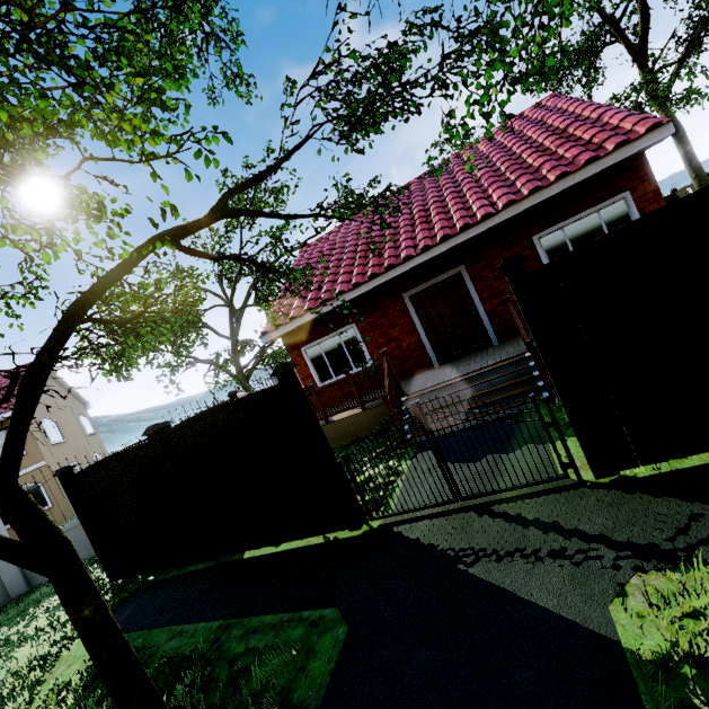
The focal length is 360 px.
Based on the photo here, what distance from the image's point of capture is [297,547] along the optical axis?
18.5ft

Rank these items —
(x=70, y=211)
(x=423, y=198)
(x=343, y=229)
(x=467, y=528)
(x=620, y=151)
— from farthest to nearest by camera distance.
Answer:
1. (x=343, y=229)
2. (x=423, y=198)
3. (x=620, y=151)
4. (x=467, y=528)
5. (x=70, y=211)

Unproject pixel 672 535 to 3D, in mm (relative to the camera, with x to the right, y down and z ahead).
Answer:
(2629, 1498, 2997)

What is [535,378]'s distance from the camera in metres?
6.77

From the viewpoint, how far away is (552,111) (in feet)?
34.3

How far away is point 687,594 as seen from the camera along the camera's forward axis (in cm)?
254

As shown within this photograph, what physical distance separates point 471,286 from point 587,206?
2959 millimetres

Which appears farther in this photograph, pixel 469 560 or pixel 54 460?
pixel 54 460

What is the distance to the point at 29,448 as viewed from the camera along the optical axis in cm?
1844

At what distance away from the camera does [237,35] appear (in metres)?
9.77

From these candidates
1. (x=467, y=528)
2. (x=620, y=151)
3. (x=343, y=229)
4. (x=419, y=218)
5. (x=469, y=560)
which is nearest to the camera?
(x=469, y=560)

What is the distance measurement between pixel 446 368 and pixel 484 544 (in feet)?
18.9

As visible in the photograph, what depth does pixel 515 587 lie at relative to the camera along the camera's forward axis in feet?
10.4

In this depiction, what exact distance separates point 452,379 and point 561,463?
12.4 ft

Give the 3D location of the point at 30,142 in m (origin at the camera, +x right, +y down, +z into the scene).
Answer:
(-4.50, -2.95, 5.00)

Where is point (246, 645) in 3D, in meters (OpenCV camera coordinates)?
(-1.21, 3.24, 4.03)

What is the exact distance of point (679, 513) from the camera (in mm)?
3176

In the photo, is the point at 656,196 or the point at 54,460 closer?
the point at 656,196

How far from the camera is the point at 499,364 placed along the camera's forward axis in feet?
24.2

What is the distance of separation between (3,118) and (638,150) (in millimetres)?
9524

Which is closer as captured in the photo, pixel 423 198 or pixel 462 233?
pixel 462 233

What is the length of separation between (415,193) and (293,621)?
11940 millimetres

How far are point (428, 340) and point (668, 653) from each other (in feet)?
26.2
